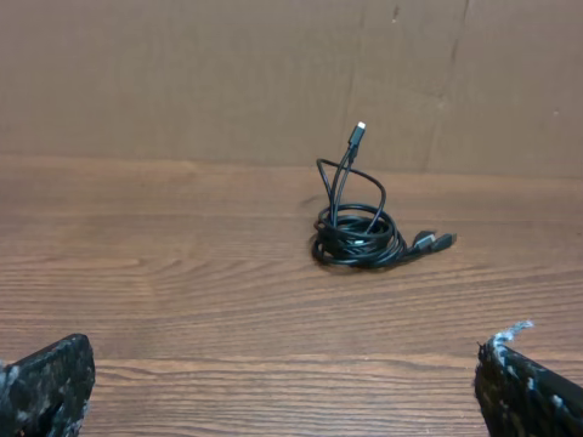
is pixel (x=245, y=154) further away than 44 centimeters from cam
yep
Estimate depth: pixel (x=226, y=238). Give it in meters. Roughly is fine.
0.43 meters
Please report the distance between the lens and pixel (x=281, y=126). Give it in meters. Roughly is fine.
0.59 meters
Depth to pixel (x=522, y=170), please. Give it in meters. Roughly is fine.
0.67 meters
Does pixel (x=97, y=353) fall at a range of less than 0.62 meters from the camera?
yep
